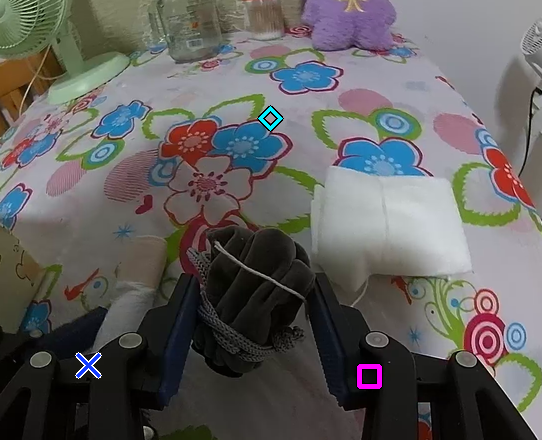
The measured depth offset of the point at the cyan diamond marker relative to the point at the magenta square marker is 20 cm.
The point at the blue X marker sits 7 cm from the camera.
